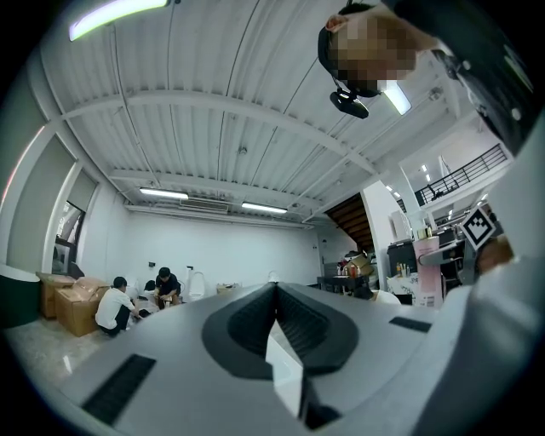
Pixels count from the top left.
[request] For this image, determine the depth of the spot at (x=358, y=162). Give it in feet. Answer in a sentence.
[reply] The estimated depth of the spot at (x=358, y=162) from the camera is 6.0 ft.
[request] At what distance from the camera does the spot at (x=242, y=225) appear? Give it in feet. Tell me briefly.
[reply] The depth at the spot at (x=242, y=225) is 13.3 ft.
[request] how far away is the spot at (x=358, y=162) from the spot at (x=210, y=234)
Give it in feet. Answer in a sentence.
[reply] The direct distance between the spot at (x=210, y=234) and the spot at (x=358, y=162) works out to 13.0 ft.
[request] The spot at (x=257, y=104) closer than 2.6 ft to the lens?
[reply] no
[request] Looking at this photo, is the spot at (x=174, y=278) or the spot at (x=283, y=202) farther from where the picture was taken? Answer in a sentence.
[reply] Between the spot at (x=174, y=278) and the spot at (x=283, y=202), the greater distance from the camera belongs to the spot at (x=283, y=202).
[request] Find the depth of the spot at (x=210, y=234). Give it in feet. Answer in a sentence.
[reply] In this image, the depth of the spot at (x=210, y=234) is roughly 11.7 ft.
